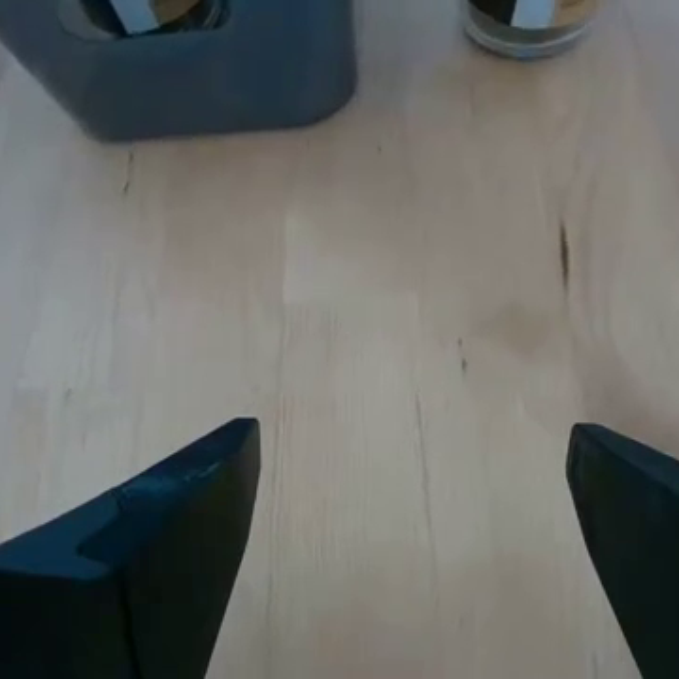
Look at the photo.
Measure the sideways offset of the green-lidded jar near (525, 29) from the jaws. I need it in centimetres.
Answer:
5.6 cm right.
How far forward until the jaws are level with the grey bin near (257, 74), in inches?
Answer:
About 5.4 in.
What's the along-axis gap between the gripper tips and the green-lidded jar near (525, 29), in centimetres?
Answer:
About 16.0 cm.
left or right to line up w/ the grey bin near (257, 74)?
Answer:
Left.
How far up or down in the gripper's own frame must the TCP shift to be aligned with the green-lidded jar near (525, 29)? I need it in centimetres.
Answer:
9.0 cm up.
